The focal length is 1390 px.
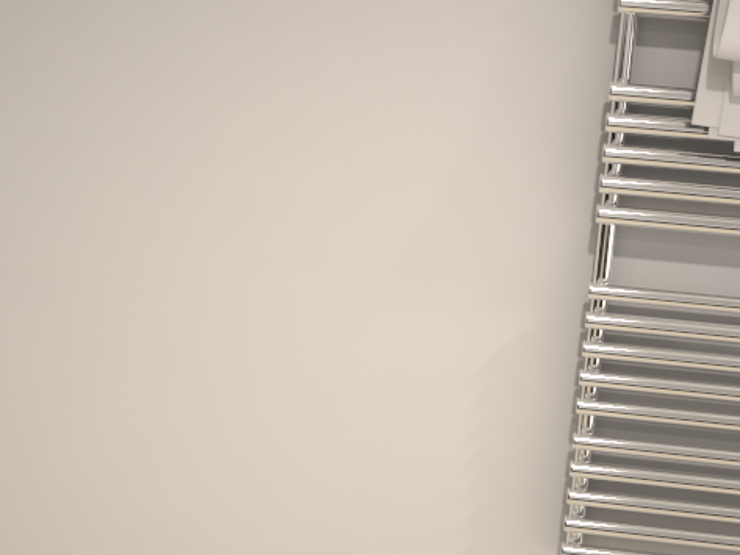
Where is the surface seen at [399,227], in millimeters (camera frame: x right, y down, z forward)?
(34, -59, 1612)

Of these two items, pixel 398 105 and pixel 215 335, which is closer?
pixel 398 105

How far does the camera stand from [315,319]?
5.43ft

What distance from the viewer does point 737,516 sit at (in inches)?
63.9

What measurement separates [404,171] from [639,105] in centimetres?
27

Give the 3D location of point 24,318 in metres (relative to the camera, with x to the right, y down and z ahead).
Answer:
(-0.42, 0.05, 1.70)

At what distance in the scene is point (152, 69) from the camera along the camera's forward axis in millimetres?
1588

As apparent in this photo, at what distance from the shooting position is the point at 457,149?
1.58 m

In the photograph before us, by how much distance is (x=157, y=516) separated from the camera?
69.1 inches

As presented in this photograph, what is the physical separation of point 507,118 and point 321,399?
1.34 ft

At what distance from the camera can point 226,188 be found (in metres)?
1.62

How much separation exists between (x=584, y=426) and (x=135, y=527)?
1.88 ft

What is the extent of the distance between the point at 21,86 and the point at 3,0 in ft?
0.34

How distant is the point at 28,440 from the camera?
1744 millimetres

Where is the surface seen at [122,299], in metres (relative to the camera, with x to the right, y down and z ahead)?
(-0.30, 0.03, 1.68)

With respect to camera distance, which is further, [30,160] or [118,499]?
[118,499]

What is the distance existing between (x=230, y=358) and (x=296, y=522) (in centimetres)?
22

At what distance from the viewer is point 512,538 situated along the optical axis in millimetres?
1710

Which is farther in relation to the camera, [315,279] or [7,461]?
[7,461]

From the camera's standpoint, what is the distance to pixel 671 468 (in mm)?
1662

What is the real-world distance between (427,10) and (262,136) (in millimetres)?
242
